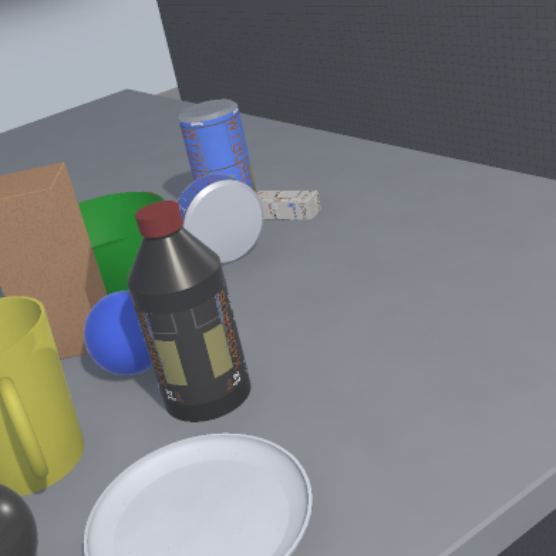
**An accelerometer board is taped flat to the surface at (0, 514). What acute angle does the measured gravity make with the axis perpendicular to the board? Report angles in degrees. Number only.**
48

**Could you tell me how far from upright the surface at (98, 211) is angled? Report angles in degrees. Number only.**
12

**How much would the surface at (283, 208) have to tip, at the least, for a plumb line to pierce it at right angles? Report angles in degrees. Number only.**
89

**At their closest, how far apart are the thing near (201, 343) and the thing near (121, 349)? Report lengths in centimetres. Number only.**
1.3

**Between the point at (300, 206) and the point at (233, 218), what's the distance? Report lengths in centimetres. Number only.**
9.8

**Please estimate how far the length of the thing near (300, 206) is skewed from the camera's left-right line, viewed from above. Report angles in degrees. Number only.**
26

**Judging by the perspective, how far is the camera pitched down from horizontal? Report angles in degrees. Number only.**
27

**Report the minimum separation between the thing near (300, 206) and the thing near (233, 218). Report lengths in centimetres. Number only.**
4.7

